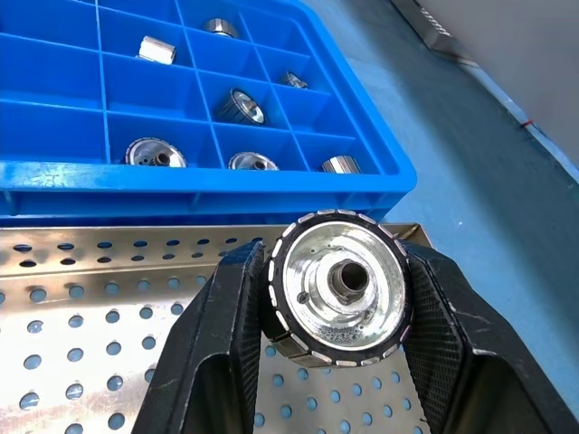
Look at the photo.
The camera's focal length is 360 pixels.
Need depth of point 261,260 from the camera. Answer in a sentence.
In this image, the depth of point 261,260 is roughly 9.1 centimetres.

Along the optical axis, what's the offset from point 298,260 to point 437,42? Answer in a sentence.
From the camera, point 437,42 is more distant than point 298,260 by 50.3 centimetres.

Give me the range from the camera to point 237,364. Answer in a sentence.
The distance between the lens and point 237,364 is 6.0 centimetres.

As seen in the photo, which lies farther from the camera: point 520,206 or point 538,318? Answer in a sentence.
For point 520,206 versus point 538,318, the deeper object is point 520,206.

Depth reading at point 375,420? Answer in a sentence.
Measured from the camera, point 375,420 is 18.6 centimetres away.

